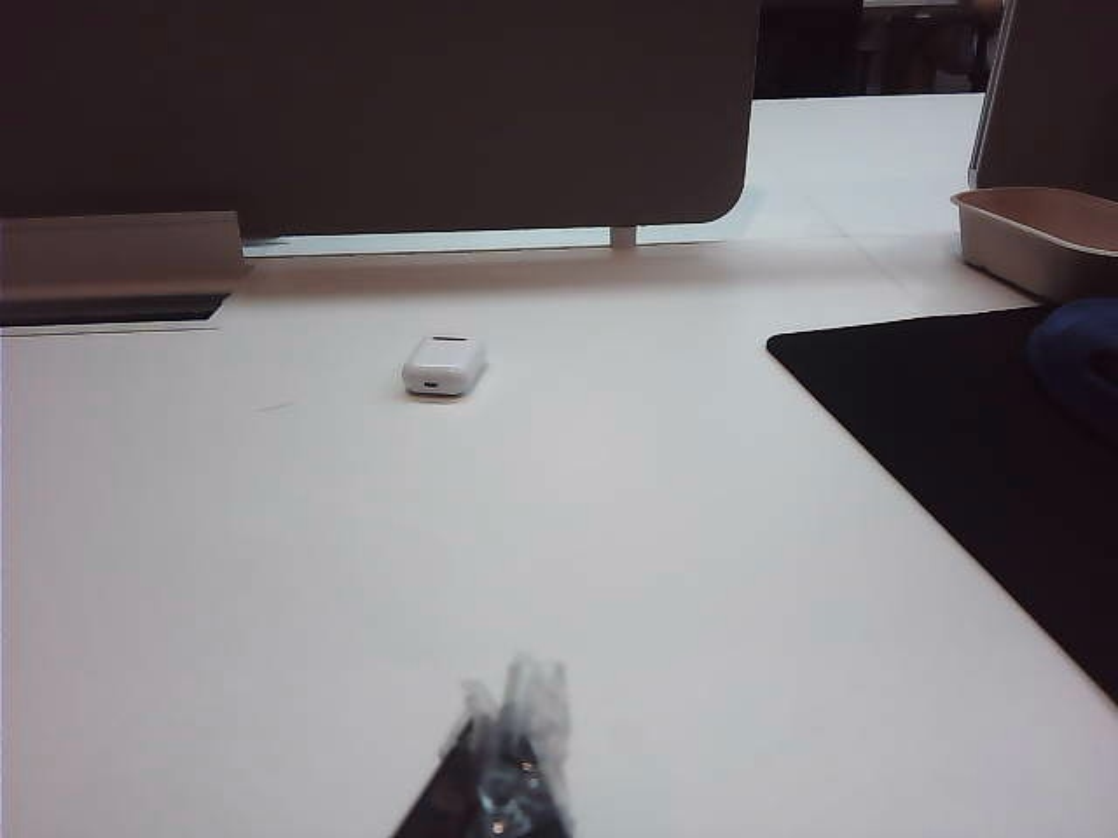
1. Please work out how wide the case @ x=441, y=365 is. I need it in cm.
5.3 centimeters or so.
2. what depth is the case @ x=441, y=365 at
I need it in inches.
Roughly 18.6 inches.
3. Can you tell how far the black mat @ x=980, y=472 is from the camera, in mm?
The depth is 395 millimeters.
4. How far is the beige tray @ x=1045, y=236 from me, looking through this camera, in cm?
It's about 54.9 centimeters away.
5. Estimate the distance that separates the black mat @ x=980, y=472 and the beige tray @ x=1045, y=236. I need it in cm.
roughly 24.9 centimeters
